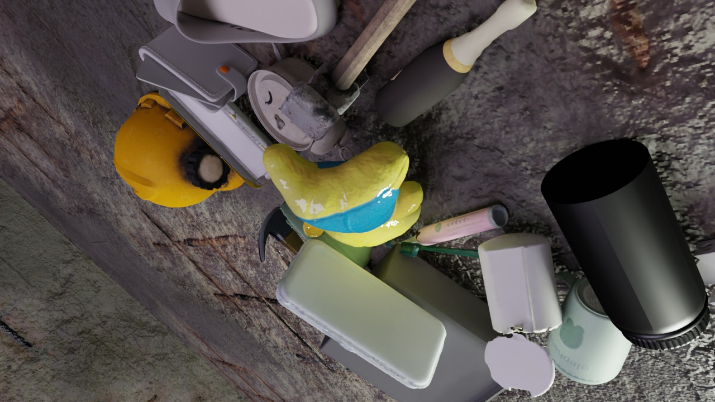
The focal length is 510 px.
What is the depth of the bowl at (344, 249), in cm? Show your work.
Endpoints: (280, 209), (370, 256)
True span ≈ 14.1 cm
Apparent span = √((370 − 280)² + (256 − 209)²) = 102 px
Distance = focal length × true span / apparent span = 510 × 14.1 / 102 = 70.5 cm
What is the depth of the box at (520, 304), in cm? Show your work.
Endpoints: (523, 233), (532, 396)
True span ≈ 17.7 cm
Apparent span = √((532 − 523)² + (396 − 233)²) = 163 px
Distance = focal length × true span / apparent span = 510 × 17.7 / 163 = 55.4 cm
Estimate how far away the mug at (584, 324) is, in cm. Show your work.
Endpoints: (564, 300), (616, 376)
True span ≈ 10.4 cm
Apparent span = √((616 − 564)² + (376 − 300)²) = 92 px
Distance = focal length × true span / apparent span = 510 × 10.4 / 92 = 57.7 cm
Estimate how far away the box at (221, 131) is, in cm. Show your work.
Endpoints: (163, 88), (261, 186)
True span ≈ 19.6 cm
Apparent span = √((261 − 163)² + (186 − 88)²) = 139 px
Distance = focal length × true span / apparent span = 510 × 19.6 / 139 = 71.9 cm
